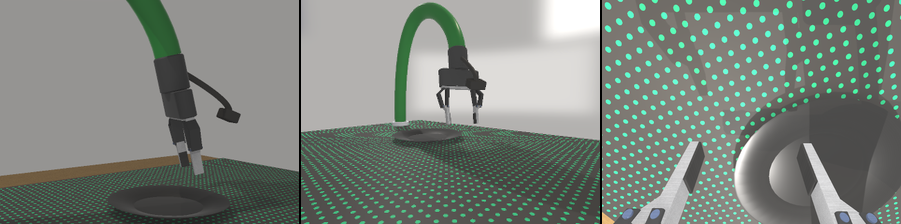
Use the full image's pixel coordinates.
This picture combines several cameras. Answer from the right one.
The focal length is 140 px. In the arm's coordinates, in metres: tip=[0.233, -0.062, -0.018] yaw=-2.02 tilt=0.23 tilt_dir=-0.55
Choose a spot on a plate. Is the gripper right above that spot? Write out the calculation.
Plate: at (842, 148)
Going straight down, the gripper lands at: (750, 123)
Error right in the image ≈ 0.127 m
Error up in the image ≈ -0.035 m
Image right, in the arm's axes = (cos(yaw), sin(yaw)) = (cos(-2.02), sin(-2.02)) = (-0.434, -0.901)
Image up, in the arm's axes = (-sin(yaw), cos(yaw)) = (0.901, -0.434)
Move = error right · image right + error up · image up = 0.127 · (-0.434, -0.901) + (-0.035) · (0.901, -0.434) = (-0.087, -0.099) m
Target = tip + move = (0.233, -0.062) + (-0.087, -0.099) = (0.146, -0.161) m
Distance to move = √((-0.087)² + (-0.099)²) = 0.132 m
Lined up (within 0.02 m)? 0.132 ≥ 0.02, so no
